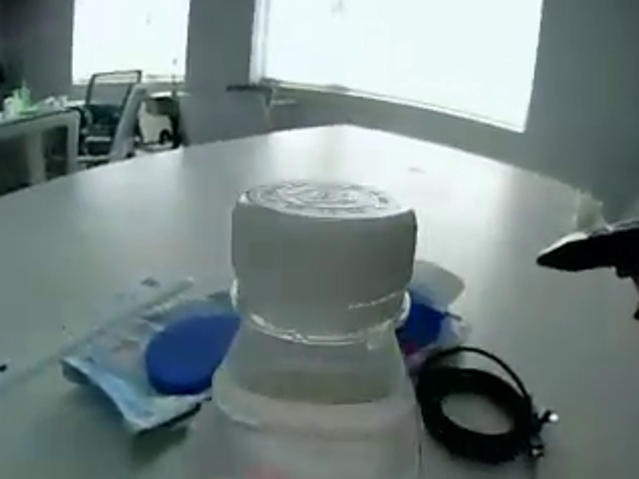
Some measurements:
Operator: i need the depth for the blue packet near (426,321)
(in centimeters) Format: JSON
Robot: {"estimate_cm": 39.6}
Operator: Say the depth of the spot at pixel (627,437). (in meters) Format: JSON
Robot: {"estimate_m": 0.285}
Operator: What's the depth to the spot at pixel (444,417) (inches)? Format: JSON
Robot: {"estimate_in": 11.9}
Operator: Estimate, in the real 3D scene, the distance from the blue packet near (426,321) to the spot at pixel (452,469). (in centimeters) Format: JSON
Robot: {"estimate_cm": 15.8}
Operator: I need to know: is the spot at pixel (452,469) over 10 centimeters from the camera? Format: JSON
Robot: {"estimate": true}
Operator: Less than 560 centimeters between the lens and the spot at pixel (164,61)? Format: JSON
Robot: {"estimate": true}
